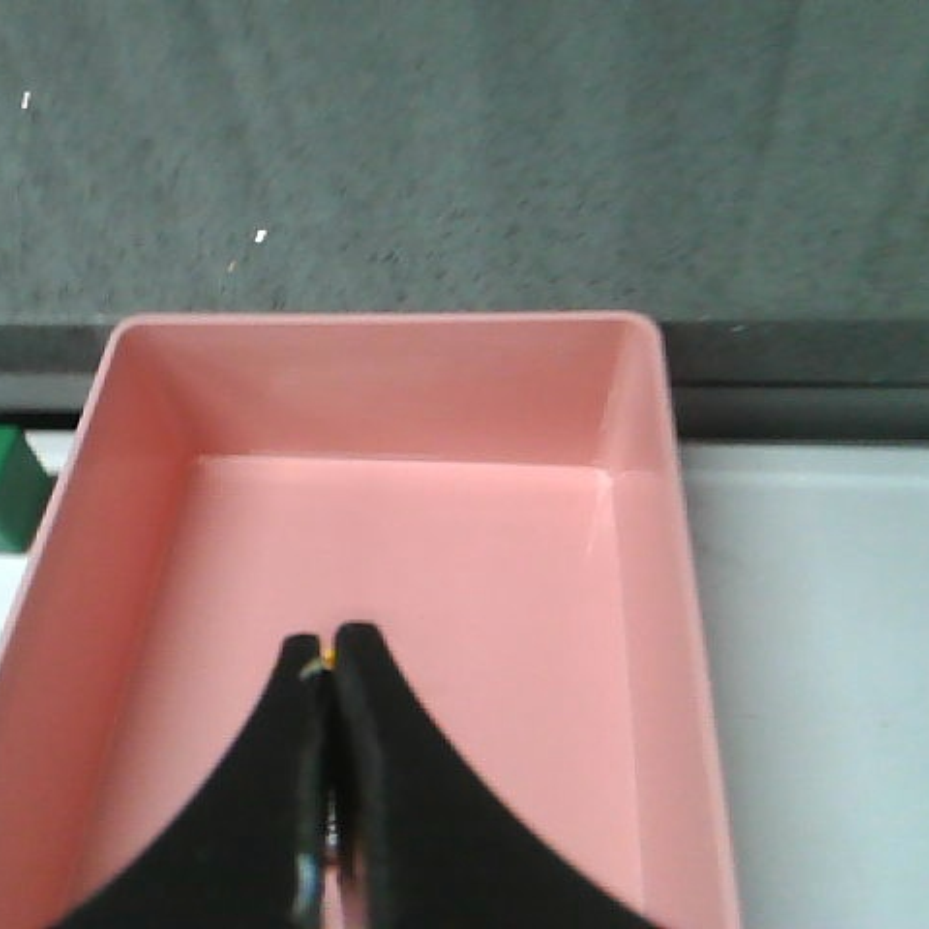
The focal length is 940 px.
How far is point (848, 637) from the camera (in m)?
0.40
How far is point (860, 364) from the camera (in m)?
0.40
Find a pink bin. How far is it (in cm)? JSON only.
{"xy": [457, 482], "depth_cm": 46.2}
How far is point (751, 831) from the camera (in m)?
0.36
